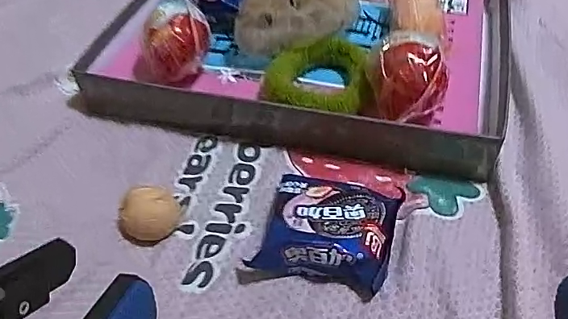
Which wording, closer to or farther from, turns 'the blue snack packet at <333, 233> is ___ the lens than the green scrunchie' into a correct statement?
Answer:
closer to
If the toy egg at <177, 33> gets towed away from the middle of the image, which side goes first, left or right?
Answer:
left
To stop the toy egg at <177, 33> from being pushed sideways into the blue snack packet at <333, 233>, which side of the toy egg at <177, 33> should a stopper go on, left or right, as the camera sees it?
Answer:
right
